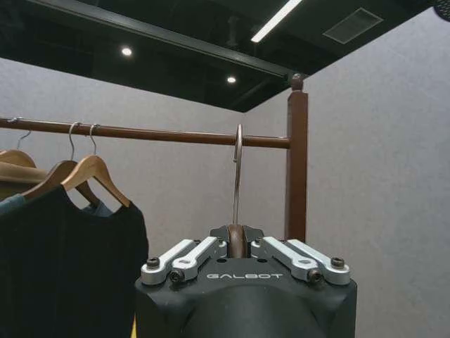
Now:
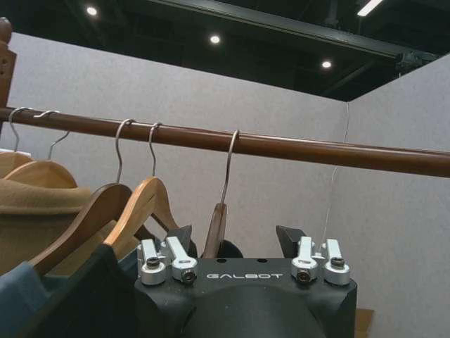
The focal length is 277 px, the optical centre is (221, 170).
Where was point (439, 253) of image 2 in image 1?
[355, 222]
